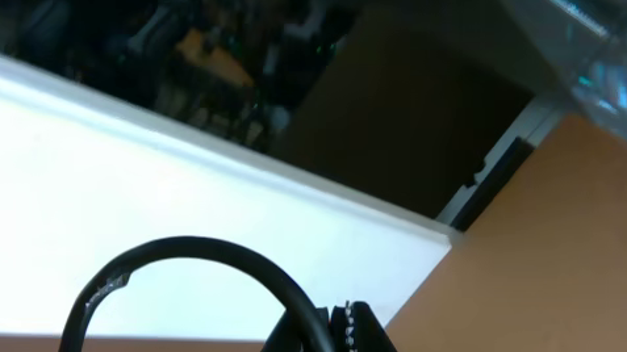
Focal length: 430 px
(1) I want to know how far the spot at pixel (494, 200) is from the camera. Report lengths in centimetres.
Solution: 100 centimetres
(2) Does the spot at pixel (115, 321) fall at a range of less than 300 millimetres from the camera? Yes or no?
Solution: No
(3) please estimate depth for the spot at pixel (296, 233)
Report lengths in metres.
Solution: 0.77 metres
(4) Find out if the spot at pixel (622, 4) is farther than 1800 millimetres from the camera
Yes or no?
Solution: No
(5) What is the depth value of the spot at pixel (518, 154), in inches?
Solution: 39 inches
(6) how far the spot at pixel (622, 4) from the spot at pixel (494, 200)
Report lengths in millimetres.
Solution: 597 millimetres
